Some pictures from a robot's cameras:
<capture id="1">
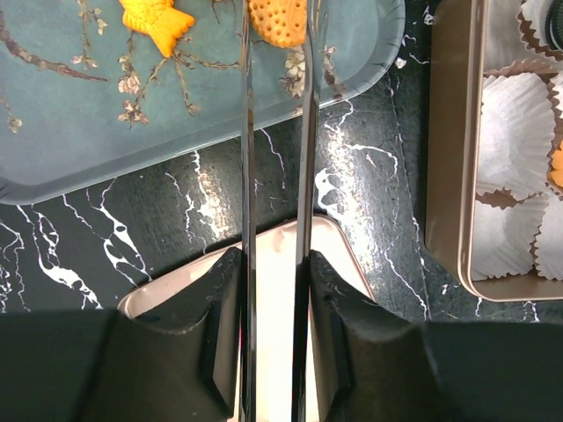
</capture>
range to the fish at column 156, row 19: 7.8in
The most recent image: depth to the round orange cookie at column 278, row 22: 7.7in
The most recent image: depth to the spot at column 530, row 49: 7.5in
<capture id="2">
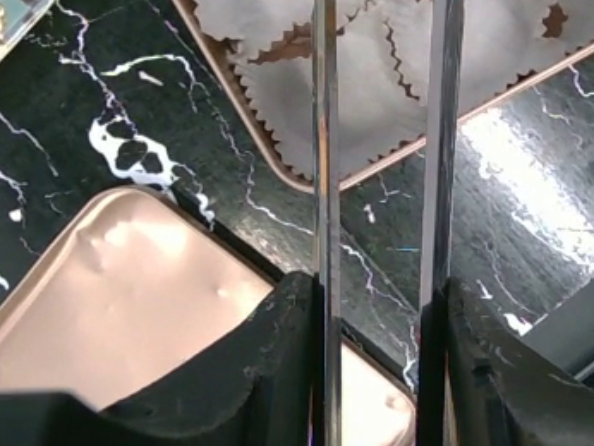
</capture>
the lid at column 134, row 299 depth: 12.9in
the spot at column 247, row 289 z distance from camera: 12.4in
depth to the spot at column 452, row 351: 3.8in
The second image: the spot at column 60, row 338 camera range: 13.2in
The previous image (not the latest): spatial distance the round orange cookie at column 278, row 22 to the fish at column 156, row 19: 2.8in
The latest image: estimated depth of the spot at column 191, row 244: 12.4in
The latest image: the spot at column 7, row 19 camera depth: 12.0in
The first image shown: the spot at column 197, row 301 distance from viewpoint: 3.5in
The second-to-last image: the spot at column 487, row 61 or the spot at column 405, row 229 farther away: the spot at column 405, row 229
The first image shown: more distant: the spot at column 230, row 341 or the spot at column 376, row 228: the spot at column 376, row 228
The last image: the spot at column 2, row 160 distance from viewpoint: 12.8in
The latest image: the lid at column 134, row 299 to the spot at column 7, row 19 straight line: 5.3in
